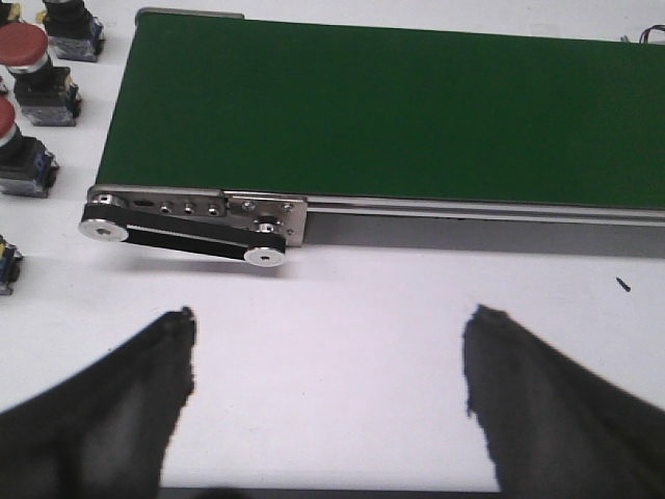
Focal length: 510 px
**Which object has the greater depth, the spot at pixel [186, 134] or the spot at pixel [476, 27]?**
spot at pixel [476, 27]

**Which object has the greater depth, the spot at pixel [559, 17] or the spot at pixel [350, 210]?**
spot at pixel [559, 17]

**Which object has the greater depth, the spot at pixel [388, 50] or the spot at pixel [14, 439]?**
spot at pixel [388, 50]

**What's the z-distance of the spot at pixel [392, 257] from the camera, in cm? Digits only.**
38.5

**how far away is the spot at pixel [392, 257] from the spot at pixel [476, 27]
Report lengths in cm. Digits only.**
26.9

